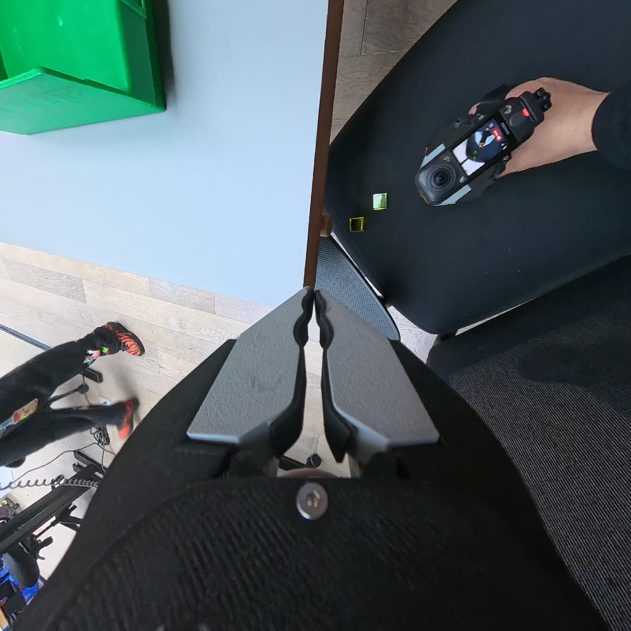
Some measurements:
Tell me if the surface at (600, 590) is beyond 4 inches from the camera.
yes
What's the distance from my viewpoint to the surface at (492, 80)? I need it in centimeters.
Looks like 39.3 centimeters.
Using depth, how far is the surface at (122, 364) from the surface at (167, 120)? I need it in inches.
78.0 inches or so.
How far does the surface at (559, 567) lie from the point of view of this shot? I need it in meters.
The surface at (559, 567) sits about 0.045 meters away.
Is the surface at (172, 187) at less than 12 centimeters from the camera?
no
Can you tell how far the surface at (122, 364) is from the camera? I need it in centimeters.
Somewhere near 178.8 centimeters.
